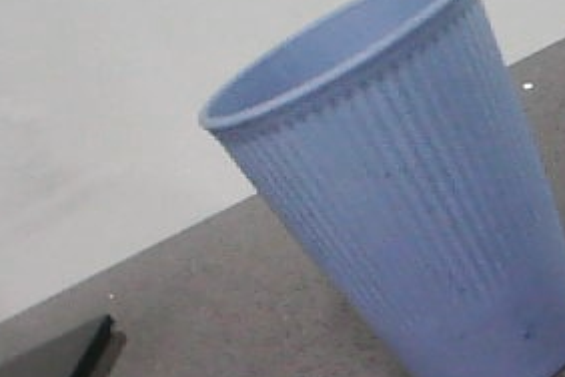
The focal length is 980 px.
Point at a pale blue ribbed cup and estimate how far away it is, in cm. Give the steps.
Location: (407, 185)
Edge pixels: (314, 260), (536, 148)
Size in the image = sqrt((536 - 314)^2 + (260 - 148)^2) = 249 px
True size: about 6.5 cm
Depth = focal length * true size / size in the image = 980 * 6.5 / 249 = 25.6 cm
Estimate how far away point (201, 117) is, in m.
0.257
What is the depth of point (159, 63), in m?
0.553
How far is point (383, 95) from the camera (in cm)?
22.4
